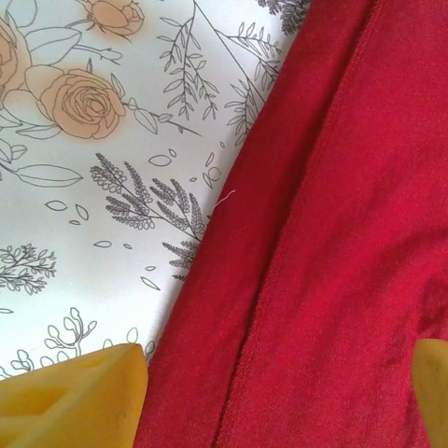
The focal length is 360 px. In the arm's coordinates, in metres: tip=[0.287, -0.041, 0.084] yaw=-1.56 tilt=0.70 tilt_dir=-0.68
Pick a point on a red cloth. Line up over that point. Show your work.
Red cloth: at (394, 215)
Spot straight below the gripper: (201, 316)
Error right in the picture: about 0.109 m
Error up in the picture: about 0.046 m
Picture right, in the arm's axes = (cos(yaw), sin(yaw)) = (cos(-1.56), sin(-1.56)) = (0.011, -1.000)
Picture up, in the arm's axes = (-sin(yaw), cos(yaw)) = (1.000, 0.011)
Move = error right * picture right + error up * picture up = 0.109 * (0.011, -1.000) + 0.046 * (1.000, 0.011) = (0.047, -0.108) m
Target = tip + move = (0.287, -0.041) + (0.047, -0.108) = (0.334, -0.149) m
Length of the move = sqrt(0.047^2 + (-0.108)^2) = 0.118 m
Already lined up (within 0.02 m)? 0.118 >= 0.02, so no
